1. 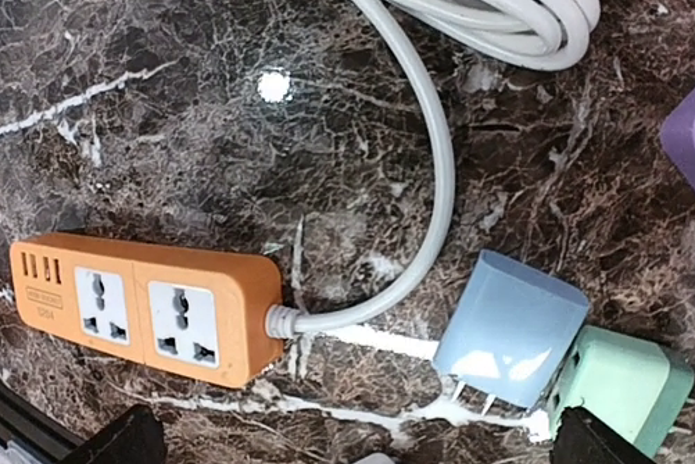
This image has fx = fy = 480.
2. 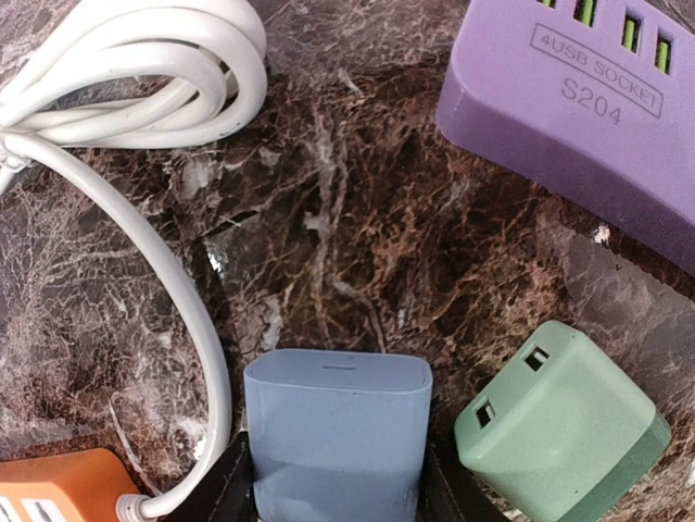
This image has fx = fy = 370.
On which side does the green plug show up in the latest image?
right

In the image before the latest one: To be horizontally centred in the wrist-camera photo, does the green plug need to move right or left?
left

